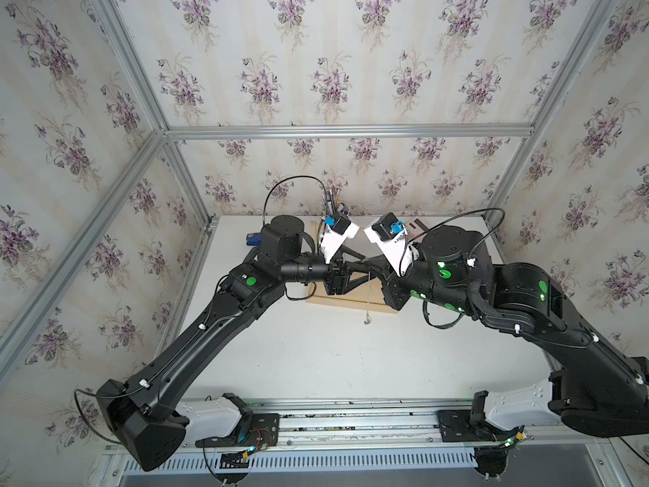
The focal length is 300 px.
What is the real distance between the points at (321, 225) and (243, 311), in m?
0.192
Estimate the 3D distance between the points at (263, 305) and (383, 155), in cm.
77.7
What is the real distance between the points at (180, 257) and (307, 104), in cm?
70.0
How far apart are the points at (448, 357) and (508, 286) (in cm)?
58.6
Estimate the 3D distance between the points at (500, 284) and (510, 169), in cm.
88.8
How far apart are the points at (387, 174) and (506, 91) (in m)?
0.448
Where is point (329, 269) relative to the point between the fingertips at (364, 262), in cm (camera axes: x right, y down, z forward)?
-6.6, 1.2, 0.5
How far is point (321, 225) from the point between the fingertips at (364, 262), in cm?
10.5
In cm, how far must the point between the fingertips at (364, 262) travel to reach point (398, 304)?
10.9
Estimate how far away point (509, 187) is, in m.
1.126
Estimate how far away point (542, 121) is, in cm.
93.3
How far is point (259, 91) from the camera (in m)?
0.893
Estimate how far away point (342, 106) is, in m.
0.934
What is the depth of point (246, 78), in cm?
86.4
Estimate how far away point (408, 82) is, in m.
0.889
